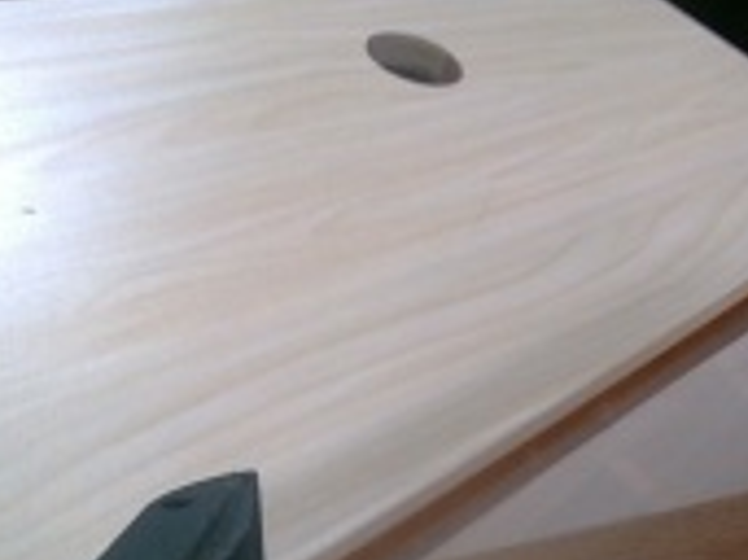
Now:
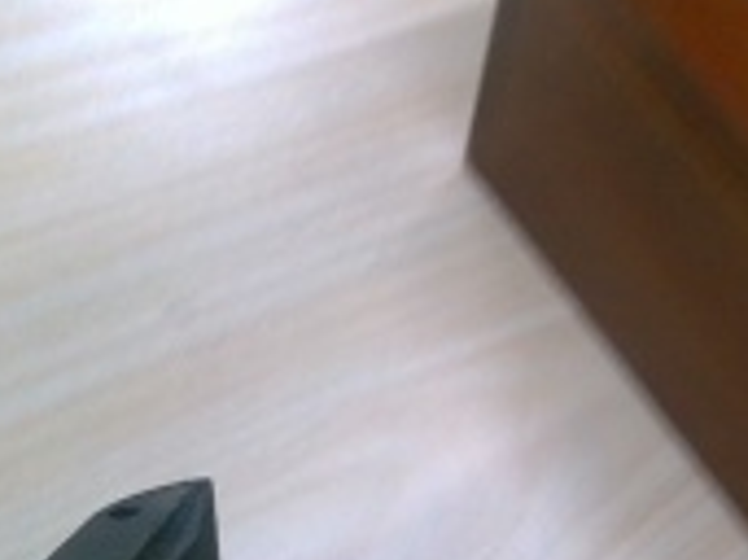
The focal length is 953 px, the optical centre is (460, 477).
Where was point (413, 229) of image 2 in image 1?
out of view
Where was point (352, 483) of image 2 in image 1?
out of view
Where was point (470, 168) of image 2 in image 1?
out of view
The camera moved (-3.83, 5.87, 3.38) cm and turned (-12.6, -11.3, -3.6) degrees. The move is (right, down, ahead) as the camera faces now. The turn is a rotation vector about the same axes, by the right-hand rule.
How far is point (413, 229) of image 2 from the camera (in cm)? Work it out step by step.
Same point in image 1: out of view, so can't triangulate
Estimated depth: about 19.6 cm
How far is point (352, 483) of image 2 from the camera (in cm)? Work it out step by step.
Same point in image 1: out of view, so can't triangulate
Estimated depth: about 16.9 cm
